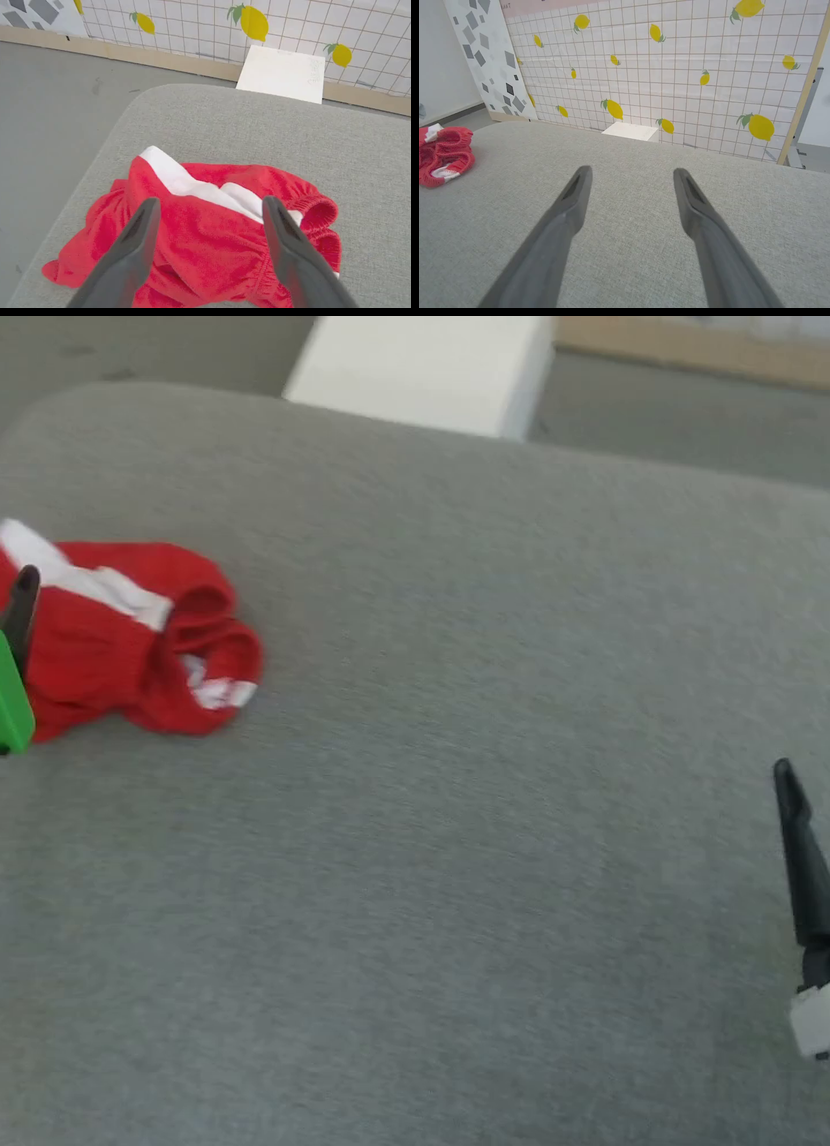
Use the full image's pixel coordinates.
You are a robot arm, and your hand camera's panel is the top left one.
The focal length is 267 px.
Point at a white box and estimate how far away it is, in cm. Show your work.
Location: (280, 74)
Edges: (243, 66), (323, 80)
Apparent span = sqrt((323 - 243)^2 + (80 - 66)^2) = 81 px
Real span: about 21.7 cm
Depth = focal length * real span / apparent span = 267 * 21.7 / 81 = 71.5 cm
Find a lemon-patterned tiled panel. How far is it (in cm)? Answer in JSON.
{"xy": [398, 32], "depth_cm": 65.2}
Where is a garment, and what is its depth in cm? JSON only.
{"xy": [202, 246], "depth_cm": 19.4}
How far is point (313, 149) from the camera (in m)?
0.311
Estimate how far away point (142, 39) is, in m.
0.889
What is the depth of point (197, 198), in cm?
21.0
